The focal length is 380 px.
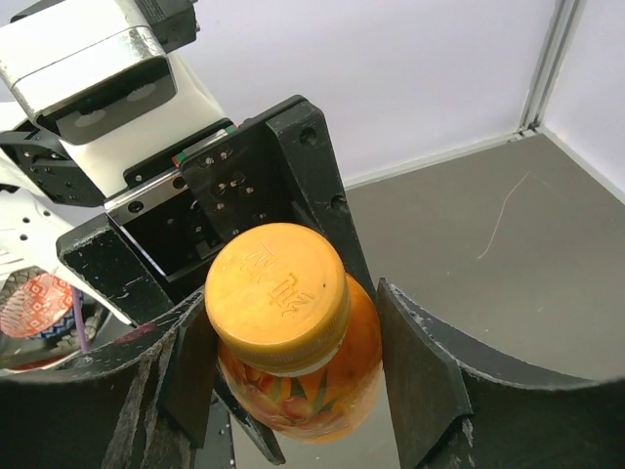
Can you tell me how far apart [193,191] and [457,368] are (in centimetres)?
12.0

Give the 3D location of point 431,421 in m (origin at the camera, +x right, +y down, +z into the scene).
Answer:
(0.025, 0.038, 0.080)

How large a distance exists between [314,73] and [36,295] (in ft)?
1.895

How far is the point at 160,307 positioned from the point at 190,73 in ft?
0.302

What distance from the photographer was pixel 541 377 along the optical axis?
63 mm

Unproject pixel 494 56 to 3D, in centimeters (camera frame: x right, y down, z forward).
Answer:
(34.0, -33.9, 70.7)

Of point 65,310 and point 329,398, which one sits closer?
point 329,398

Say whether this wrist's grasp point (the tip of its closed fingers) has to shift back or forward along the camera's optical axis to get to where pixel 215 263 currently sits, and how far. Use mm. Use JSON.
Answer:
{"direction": "back", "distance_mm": 38}

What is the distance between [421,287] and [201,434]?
1.743 ft

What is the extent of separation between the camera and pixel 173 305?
15.6 centimetres

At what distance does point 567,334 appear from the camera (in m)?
0.519

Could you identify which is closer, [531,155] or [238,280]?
[238,280]

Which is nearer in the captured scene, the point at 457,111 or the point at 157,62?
the point at 157,62

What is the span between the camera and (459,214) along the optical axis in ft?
2.217

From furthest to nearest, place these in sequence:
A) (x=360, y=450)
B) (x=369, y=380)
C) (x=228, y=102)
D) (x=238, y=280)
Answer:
(x=228, y=102) → (x=360, y=450) → (x=369, y=380) → (x=238, y=280)

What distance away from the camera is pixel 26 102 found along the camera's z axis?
10.0cm

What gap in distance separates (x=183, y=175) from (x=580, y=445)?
0.463ft

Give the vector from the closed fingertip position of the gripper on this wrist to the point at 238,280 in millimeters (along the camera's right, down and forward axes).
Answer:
(-17, -8, -43)

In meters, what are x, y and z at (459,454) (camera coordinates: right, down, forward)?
(0.027, 0.039, 0.069)

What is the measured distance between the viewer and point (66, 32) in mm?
102

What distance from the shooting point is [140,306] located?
0.488 ft

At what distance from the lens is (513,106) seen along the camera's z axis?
809 mm

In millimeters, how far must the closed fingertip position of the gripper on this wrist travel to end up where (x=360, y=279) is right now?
34

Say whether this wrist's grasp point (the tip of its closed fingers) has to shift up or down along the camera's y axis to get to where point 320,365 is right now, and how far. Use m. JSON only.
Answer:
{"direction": "down", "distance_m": 0.019}

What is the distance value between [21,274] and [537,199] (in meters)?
0.911

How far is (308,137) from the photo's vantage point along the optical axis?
0.152m

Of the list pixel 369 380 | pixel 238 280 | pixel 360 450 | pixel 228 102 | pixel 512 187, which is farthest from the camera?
pixel 512 187
